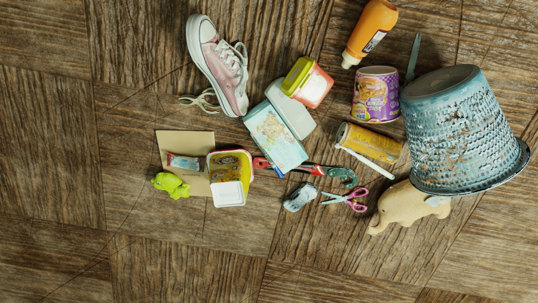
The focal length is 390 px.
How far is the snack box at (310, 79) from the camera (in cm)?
81.4
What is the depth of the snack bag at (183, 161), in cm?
98.1
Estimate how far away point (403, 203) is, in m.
0.943
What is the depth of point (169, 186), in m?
1.008
